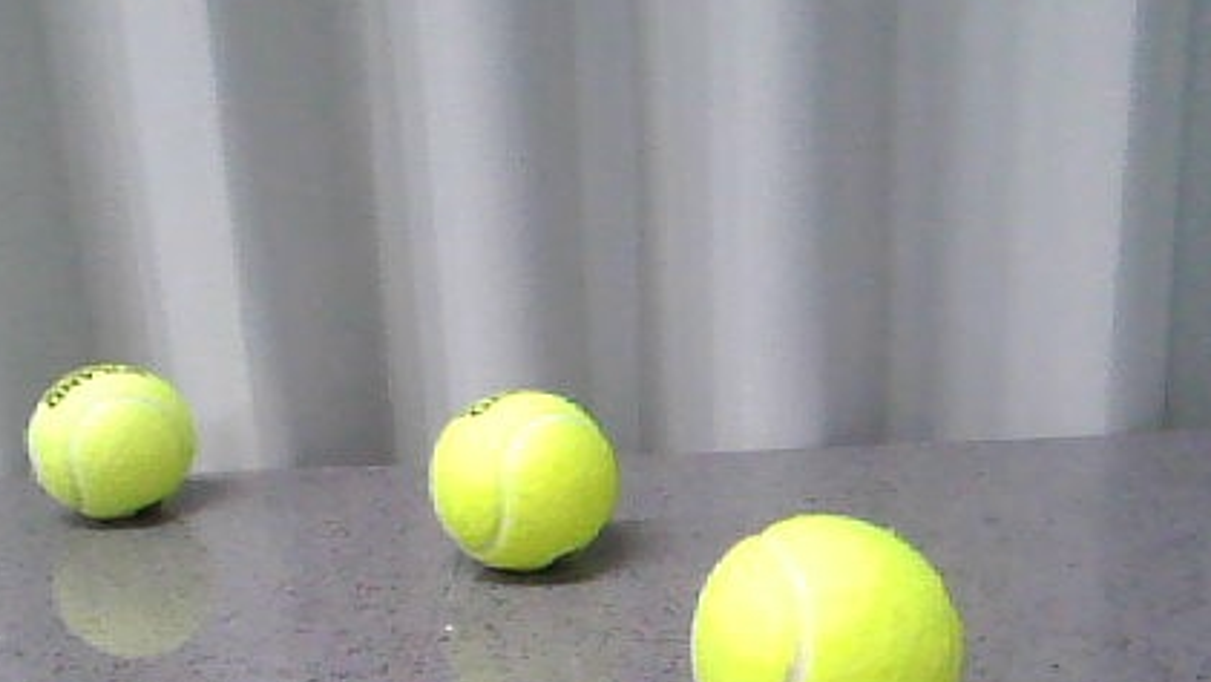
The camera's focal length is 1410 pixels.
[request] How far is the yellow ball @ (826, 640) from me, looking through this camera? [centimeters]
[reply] I'd say 33.4 cm.
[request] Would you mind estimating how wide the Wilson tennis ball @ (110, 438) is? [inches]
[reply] Around 2.6 in, I'd say.
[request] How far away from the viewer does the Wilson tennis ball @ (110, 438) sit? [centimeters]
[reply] Around 58.8 cm.
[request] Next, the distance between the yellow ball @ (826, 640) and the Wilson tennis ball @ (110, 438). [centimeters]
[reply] Close to 35.6 cm.
